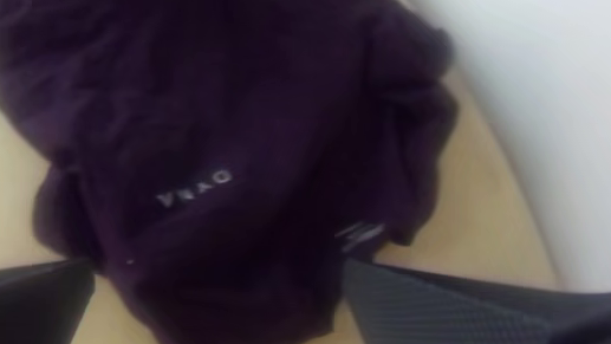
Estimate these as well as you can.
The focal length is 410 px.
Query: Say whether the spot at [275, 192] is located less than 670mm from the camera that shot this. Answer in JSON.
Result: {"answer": true}
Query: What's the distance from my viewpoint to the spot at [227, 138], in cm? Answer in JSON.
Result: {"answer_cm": 32}
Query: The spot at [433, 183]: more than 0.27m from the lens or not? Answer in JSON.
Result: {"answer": true}
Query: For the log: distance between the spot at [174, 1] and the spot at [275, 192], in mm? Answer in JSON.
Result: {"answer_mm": 211}
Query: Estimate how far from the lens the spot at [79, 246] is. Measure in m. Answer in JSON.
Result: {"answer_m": 0.25}
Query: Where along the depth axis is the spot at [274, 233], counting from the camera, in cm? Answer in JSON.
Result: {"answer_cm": 31}
